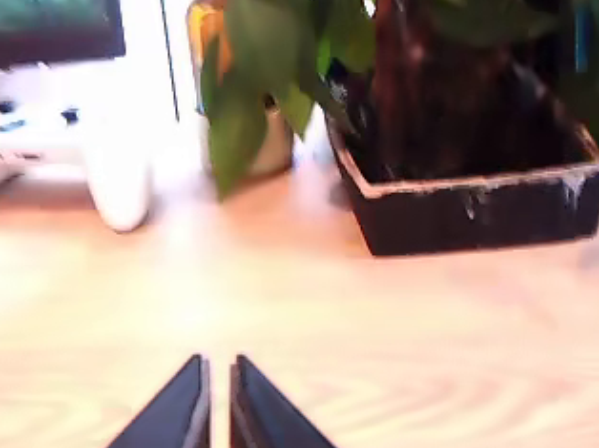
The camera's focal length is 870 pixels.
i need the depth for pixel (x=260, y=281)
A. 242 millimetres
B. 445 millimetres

B

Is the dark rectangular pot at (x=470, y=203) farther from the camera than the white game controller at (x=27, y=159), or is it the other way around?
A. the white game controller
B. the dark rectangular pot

A

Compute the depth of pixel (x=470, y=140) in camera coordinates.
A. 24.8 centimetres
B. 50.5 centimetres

B

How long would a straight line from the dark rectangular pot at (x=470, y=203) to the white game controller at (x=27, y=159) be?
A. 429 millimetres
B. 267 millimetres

B

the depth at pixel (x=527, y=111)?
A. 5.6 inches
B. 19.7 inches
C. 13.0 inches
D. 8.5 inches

B

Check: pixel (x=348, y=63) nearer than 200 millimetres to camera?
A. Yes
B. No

B

